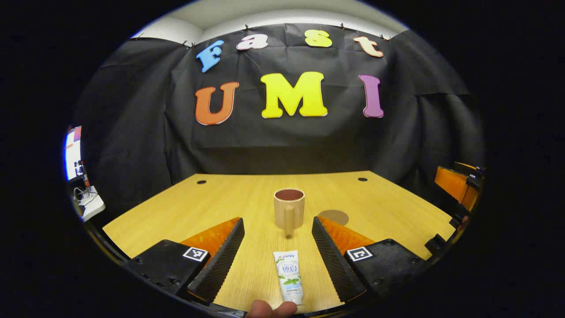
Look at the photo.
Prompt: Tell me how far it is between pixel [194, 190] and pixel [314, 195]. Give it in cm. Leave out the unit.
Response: 46.4

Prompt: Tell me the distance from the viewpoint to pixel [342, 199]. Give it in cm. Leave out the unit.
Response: 41.2

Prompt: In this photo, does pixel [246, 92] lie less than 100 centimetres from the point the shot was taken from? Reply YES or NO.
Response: YES

